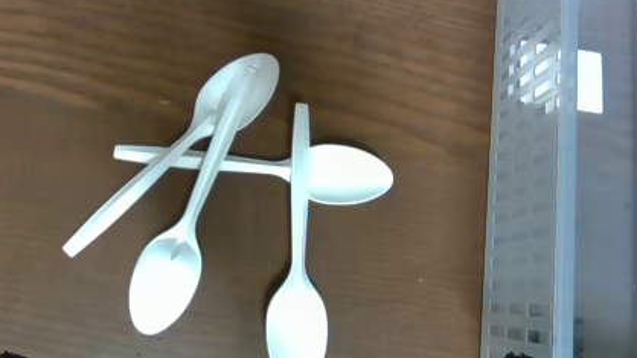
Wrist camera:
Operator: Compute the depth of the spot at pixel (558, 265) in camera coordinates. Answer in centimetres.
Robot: 24 cm
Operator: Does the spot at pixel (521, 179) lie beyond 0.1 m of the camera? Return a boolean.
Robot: true
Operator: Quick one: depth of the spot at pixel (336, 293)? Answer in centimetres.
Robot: 30 cm
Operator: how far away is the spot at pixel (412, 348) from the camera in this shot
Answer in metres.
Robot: 0.30 m
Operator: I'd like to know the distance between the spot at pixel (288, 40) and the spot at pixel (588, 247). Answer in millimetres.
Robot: 238 mm
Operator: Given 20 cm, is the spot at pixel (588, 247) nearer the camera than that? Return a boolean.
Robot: false
